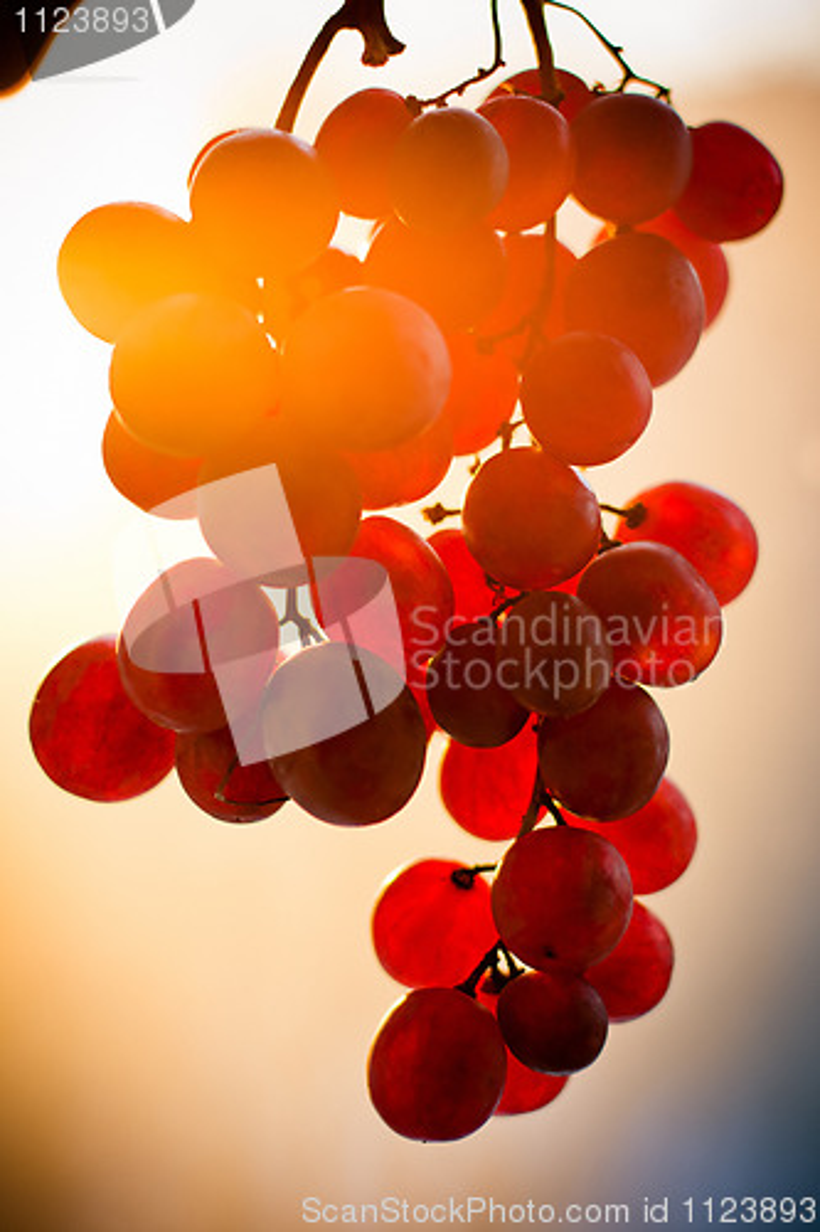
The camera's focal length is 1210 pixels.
the single grape at (136, 267) measured length - 2.3 centimeters
breadth of the red grape at (343, 735) - 2.1 centimeters
the translucent grape at (97, 730) range from camera - 15.5 centimeters
